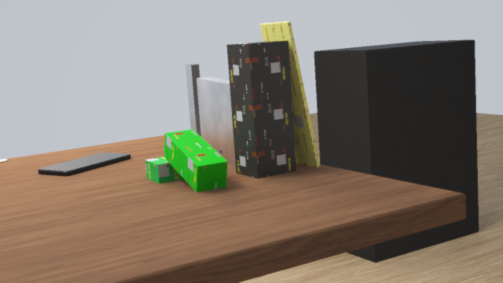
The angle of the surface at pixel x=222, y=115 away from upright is 0 degrees.
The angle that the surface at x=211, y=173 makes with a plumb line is 17 degrees.
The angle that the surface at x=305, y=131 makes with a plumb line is 10 degrees.
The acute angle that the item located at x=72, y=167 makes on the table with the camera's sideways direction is 57 degrees.
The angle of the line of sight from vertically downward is 81 degrees.
